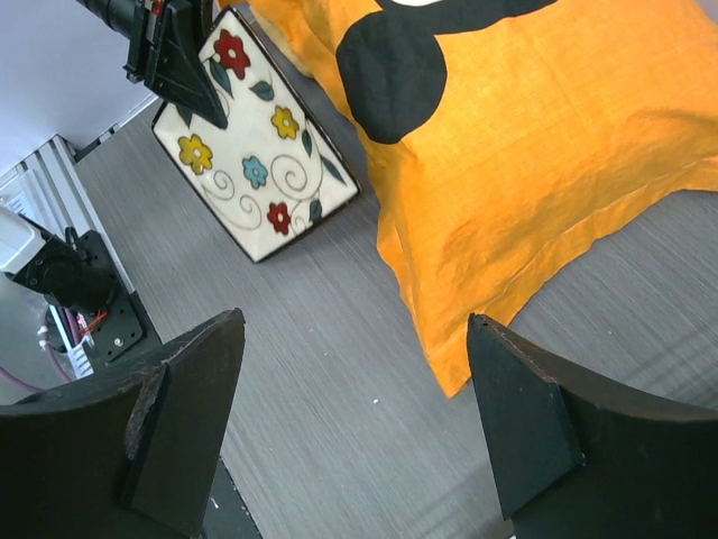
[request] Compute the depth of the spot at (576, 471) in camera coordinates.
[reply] I'd estimate 73 millimeters.
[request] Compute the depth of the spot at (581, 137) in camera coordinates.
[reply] I'd estimate 370 millimeters.
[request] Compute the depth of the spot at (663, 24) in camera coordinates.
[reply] I'd estimate 374 millimeters.
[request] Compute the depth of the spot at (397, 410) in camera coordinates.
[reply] I'd estimate 485 millimeters.
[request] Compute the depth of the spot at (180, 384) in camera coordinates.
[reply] I'd estimate 100 millimeters.
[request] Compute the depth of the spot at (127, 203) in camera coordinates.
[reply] I'd estimate 653 millimeters.
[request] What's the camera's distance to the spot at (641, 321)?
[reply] That's 452 millimeters.
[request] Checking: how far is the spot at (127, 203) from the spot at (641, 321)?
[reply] I get 689 millimeters.
